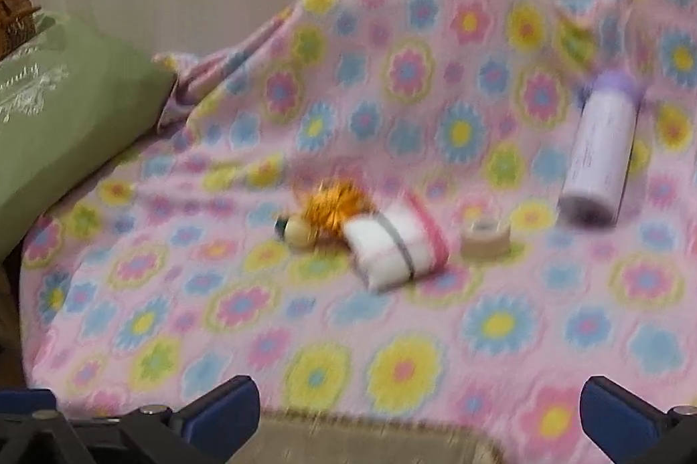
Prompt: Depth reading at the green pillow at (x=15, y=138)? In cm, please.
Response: approx. 44.9 cm

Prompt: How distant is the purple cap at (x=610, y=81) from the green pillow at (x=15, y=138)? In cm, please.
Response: approx. 72.7 cm

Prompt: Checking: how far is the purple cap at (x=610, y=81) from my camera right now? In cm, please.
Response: approx. 53.0 cm

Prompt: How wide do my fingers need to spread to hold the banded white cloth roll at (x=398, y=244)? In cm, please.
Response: approx. 7.8 cm

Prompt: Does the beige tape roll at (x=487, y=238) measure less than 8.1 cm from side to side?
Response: yes

